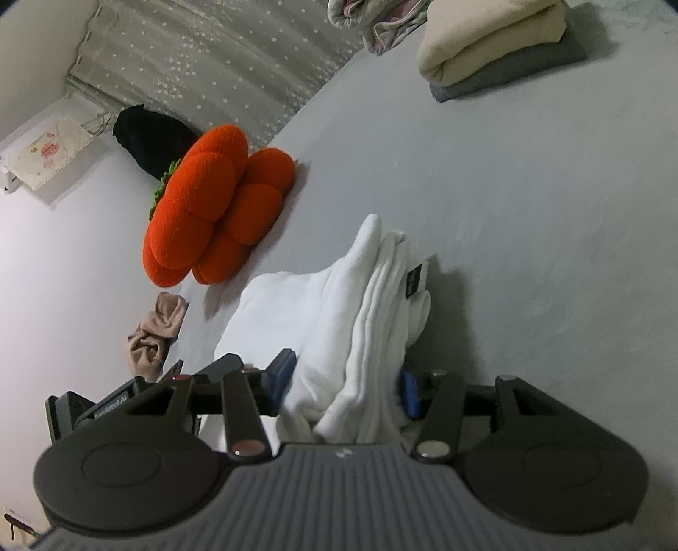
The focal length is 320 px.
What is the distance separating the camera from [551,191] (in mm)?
164

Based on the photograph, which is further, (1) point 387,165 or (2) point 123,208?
(2) point 123,208

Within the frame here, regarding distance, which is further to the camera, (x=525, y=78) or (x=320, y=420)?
(x=525, y=78)

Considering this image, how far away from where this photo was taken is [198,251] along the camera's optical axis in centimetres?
55.0

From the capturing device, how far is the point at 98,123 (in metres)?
1.83

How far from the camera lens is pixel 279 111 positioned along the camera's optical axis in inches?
83.78

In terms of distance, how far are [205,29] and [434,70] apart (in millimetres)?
2339

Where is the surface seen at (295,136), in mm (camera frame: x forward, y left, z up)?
(976, 154, 483)

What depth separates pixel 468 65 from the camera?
0.25 m

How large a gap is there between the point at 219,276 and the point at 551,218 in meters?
0.59

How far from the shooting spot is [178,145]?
6.796 feet

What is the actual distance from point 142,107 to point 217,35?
871 mm

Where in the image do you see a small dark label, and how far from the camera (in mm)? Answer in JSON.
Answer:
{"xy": [414, 281], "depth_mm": 155}

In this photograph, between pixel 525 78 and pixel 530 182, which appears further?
pixel 525 78

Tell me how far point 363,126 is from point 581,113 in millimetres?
390

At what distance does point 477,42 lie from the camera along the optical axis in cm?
21.5

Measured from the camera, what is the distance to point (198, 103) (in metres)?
2.03

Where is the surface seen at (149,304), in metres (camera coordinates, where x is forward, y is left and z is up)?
(1.805, 1.263, -0.154)

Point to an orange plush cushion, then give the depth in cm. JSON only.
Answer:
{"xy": [212, 204], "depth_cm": 51.3}
